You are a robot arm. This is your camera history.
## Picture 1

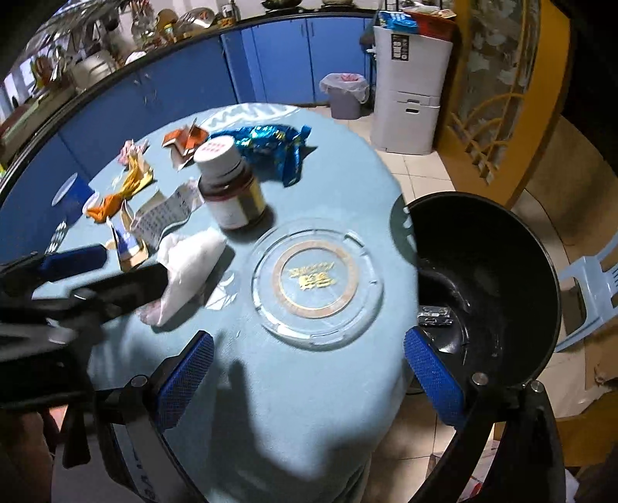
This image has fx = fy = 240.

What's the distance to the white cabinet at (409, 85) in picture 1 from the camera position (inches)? 31.7 inches
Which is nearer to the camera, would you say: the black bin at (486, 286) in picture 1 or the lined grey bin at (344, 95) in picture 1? the black bin
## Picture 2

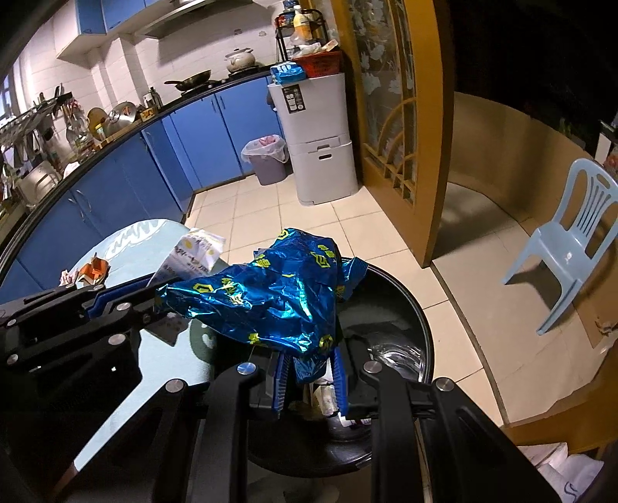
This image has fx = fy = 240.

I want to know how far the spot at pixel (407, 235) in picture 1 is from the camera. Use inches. 6.8 inches
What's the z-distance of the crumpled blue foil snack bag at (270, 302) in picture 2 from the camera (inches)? 3.5 inches
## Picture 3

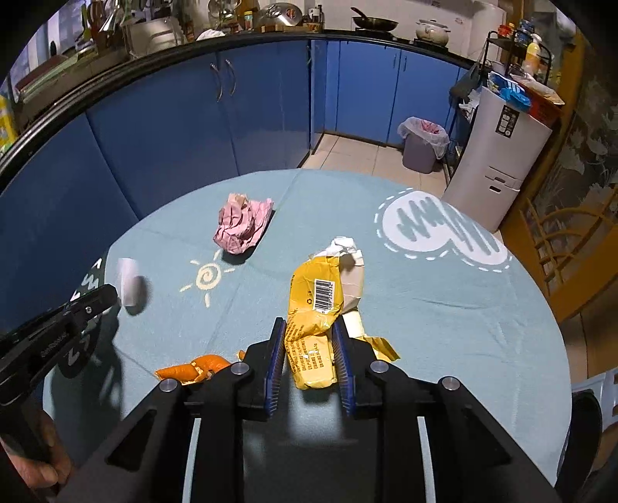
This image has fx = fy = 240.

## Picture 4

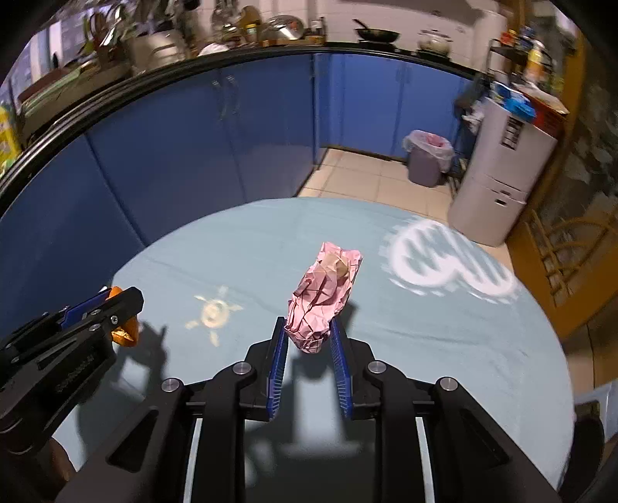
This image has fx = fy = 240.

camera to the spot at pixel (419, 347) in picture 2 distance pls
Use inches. 7.1 inches
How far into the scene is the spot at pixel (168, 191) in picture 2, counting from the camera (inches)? 52.9 inches
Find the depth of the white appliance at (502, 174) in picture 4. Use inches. 28.4 inches
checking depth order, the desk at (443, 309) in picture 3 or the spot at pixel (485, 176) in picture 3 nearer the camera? the desk at (443, 309) in picture 3
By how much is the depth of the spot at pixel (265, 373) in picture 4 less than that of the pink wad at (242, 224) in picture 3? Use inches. 4.4 inches
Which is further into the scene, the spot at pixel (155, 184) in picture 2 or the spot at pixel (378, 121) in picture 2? the spot at pixel (155, 184) in picture 2
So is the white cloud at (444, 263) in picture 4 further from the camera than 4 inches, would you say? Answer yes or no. yes
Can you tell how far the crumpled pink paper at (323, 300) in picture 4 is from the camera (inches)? 4.7 inches
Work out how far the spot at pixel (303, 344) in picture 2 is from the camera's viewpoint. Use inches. 3.4 inches
